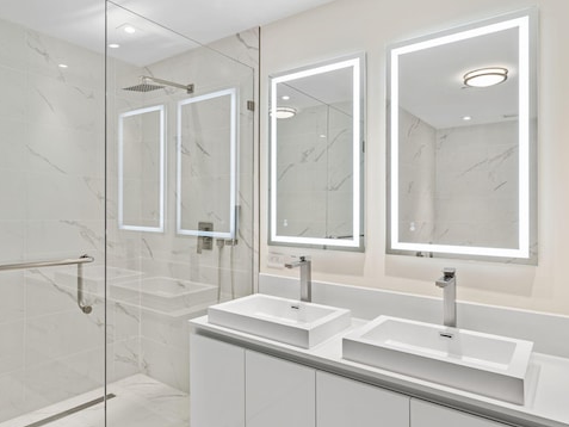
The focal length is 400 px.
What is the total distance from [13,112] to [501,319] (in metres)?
2.21

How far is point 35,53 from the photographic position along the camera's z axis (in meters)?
1.63

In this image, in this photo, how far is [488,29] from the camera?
1.79 m

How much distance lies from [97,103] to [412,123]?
1.49 meters

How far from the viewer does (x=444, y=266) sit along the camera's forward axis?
1.91 m

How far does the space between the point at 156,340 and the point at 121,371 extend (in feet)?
0.71

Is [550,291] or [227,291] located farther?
[227,291]

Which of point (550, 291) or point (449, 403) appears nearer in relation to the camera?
point (449, 403)

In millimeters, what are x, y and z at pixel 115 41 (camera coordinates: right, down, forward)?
(-791, -803, 1812)

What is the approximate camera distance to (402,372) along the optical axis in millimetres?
1435

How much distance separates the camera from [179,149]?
6.87 ft

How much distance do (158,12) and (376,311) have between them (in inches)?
79.7

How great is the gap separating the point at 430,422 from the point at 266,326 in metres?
0.73

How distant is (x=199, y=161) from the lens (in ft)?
7.29

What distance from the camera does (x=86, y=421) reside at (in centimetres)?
181

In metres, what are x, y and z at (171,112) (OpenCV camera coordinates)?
(-0.60, -0.53, 2.05)

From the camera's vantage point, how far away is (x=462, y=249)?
6.11 ft

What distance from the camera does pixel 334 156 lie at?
223 cm

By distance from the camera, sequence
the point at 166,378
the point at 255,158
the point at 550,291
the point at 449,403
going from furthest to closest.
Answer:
the point at 255,158
the point at 166,378
the point at 550,291
the point at 449,403

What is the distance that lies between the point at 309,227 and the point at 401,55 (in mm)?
1009

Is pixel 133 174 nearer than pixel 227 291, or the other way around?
pixel 133 174

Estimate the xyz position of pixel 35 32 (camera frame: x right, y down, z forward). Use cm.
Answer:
(-106, -77, 163)

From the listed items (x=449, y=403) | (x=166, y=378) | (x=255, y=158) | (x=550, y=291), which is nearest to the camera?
(x=449, y=403)
